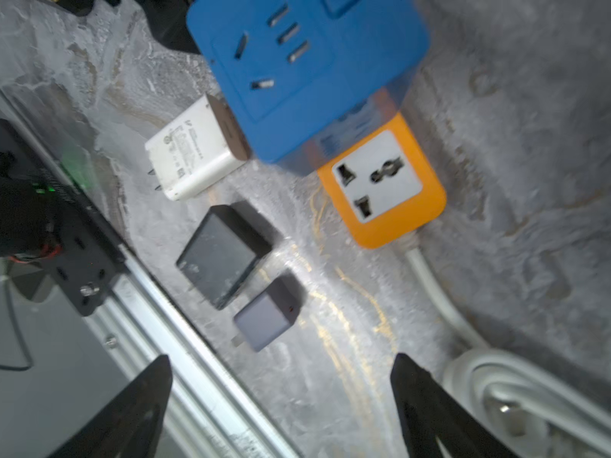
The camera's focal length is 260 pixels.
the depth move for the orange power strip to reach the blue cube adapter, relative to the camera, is closer
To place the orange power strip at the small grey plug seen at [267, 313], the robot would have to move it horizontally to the left in the image.
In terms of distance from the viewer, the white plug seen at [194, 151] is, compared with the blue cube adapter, farther.
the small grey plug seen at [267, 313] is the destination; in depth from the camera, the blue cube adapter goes farther
